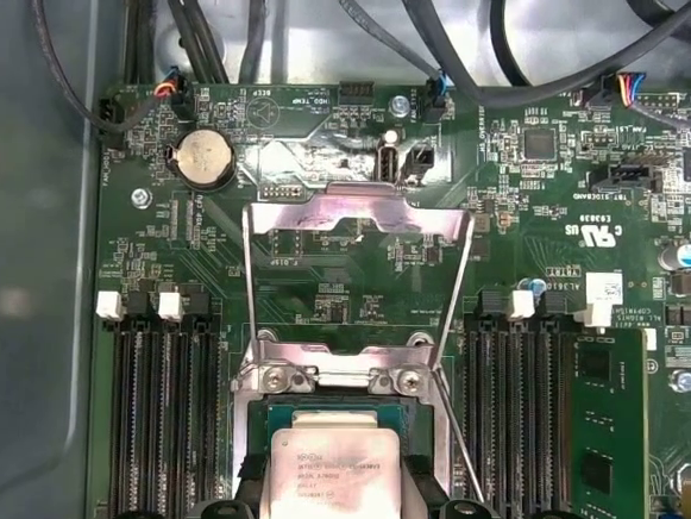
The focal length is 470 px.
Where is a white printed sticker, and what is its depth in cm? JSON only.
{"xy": [602, 285], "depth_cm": 16.9}
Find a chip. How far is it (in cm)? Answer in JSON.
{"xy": [539, 139], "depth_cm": 17.2}
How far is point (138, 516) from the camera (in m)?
0.107
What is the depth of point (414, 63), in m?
0.188
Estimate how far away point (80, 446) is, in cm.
16.4
